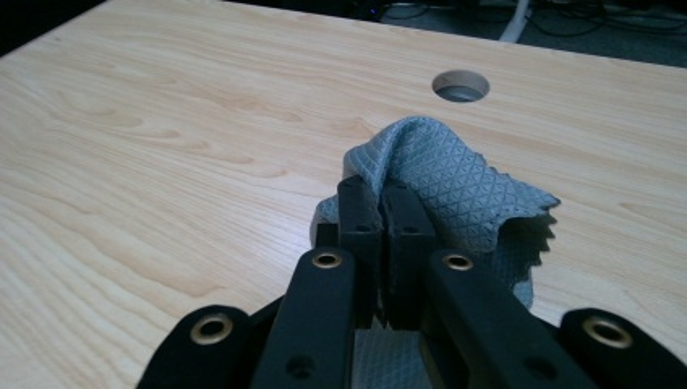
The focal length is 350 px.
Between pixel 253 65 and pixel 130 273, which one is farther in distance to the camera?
pixel 253 65

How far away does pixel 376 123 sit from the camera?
0.294 metres

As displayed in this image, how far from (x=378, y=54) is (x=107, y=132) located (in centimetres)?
27.3

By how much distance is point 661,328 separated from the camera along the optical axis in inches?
6.91

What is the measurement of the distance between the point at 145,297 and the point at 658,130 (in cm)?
37.4

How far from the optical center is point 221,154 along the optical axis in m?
0.291

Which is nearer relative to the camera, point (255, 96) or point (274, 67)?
point (255, 96)

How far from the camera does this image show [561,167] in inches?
9.65

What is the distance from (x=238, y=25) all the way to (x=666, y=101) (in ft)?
1.441

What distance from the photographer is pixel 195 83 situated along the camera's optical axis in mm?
366

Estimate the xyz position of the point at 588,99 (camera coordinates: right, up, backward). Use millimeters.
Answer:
(201, 77, -286)

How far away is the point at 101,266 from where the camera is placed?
9.25 inches

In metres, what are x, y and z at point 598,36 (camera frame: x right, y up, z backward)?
(1.045, 0.645, -1.427)

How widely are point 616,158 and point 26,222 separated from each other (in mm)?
437

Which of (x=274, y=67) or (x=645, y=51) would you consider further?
(x=645, y=51)

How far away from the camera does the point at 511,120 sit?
279 millimetres

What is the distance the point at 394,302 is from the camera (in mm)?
81
